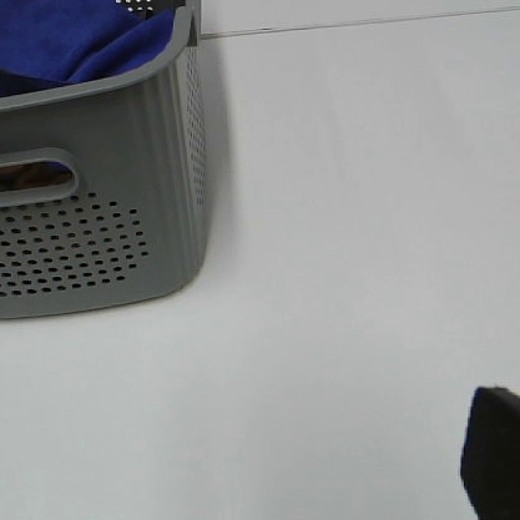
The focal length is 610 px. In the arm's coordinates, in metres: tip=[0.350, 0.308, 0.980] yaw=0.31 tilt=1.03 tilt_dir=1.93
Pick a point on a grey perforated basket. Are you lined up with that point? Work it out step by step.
Grey perforated basket: pixel (13, 250)
Going straight down, the gripper lands: below the picture
Error right in the picture ≈ -0.142 m
Error up in the picture ≈ 0.201 m
Picture right, in the arm's axes = (cos(yaw), sin(yaw)) = (cos(0.31), sin(0.31)) = (0.952, 0.305)
Picture up, in the arm's axes = (-sin(yaw), cos(yaw)) = (-0.305, 0.952)
Move = error right × picture right + error up × picture up = -0.142 × (0.952, 0.305) + 0.201 × (-0.305, 0.952) = (-0.196, 0.148) m
New position = tip + move = (0.350, 0.308) + (-0.196, 0.148) = (0.154, 0.456) m
Distance to move = √((-0.196)² + 0.148²) = 0.246 m
Lined up (within 0.02 m)? 0.246 ≥ 0.02, so no
